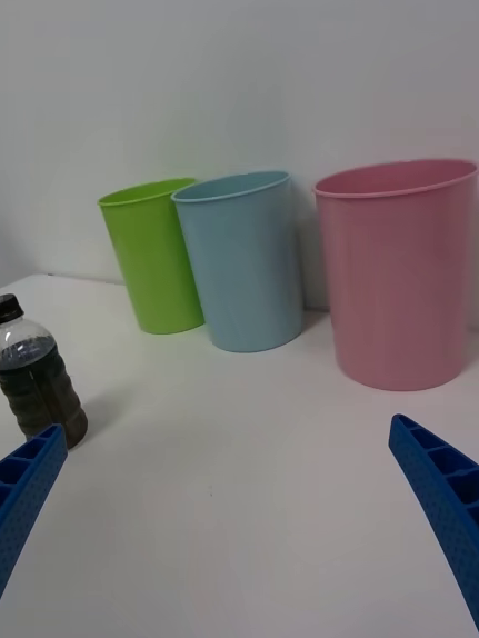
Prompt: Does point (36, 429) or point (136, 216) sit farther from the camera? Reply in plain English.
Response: Point (136, 216) is farther.

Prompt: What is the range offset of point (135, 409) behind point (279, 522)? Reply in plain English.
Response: Depth difference is 17.7 centimeters.

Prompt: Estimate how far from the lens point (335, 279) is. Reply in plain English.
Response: That's 47.8 centimeters.

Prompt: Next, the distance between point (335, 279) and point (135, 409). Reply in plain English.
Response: They're about 28.7 centimeters apart.

